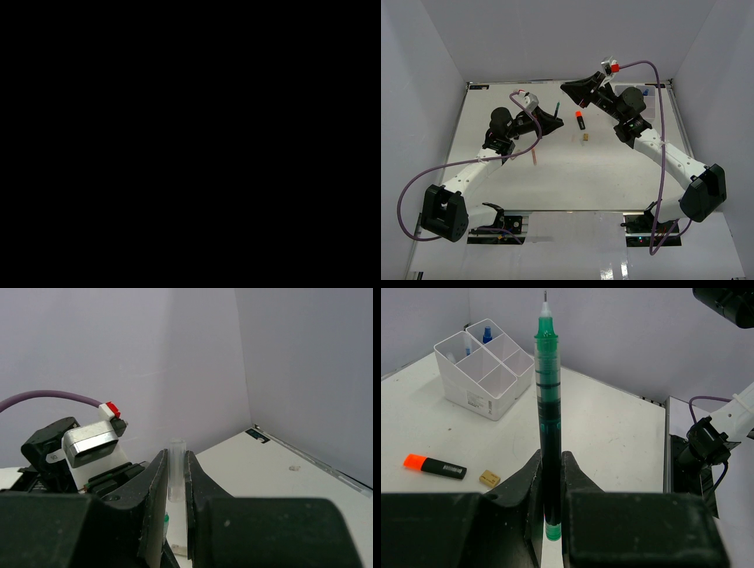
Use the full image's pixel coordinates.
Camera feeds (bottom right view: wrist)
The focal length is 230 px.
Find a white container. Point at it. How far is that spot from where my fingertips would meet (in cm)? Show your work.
Where the fingertips would meet: pixel (554, 456), depth ≈ 14.9 cm
White container: pixel (468, 391), depth ≈ 49.3 cm
Forward = object depth - fingertip depth = 49.3 - 14.9 = 34.4 cm
Right of the fingertips ≈ -19.9 cm
Down from the fingertips ≈ -9.9 cm
Total distance = √(forward² + right² + down²) = √(34.4² + (-19.9)² + (-9.9)²) = 41.0 cm
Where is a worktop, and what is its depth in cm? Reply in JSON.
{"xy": [614, 439], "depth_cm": 58.2}
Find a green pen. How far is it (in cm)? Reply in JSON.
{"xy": [548, 393], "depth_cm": 9.1}
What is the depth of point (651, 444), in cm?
60.1
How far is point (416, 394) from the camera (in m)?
0.531
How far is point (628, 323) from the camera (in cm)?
66.0
